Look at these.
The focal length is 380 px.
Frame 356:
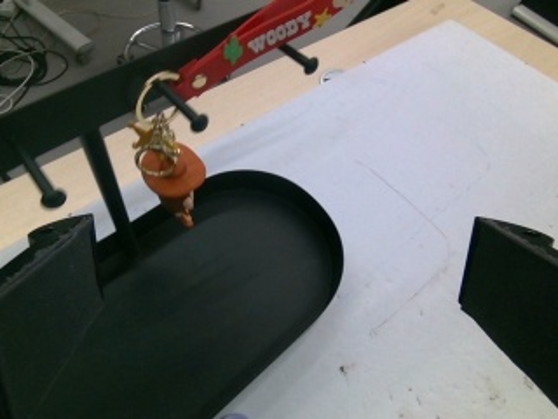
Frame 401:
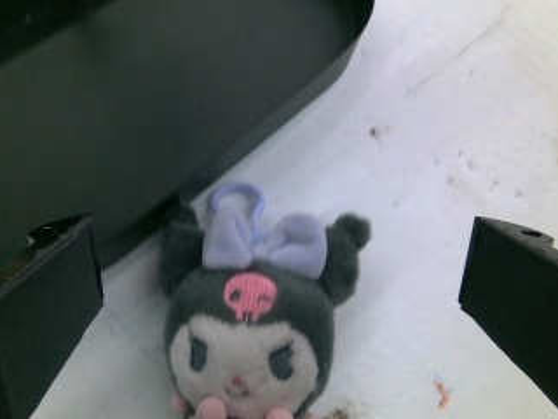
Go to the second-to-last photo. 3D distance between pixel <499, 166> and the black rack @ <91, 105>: 17.4 in
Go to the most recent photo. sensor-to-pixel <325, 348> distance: 5.2 in
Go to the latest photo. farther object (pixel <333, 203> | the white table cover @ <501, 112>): the white table cover @ <501, 112>
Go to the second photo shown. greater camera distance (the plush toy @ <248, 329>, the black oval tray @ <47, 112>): the black oval tray
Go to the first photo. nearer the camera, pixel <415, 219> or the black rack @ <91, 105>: the black rack @ <91, 105>
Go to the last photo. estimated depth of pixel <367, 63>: 9.7 in
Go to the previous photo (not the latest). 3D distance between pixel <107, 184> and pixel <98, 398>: 6.0 in
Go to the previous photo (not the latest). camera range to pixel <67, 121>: 6.0 in
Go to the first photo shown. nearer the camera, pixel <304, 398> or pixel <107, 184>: pixel <107, 184>
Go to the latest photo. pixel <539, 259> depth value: 3.0 in
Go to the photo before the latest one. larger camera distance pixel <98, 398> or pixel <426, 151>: pixel <426, 151>
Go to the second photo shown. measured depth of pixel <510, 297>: 3.3 in
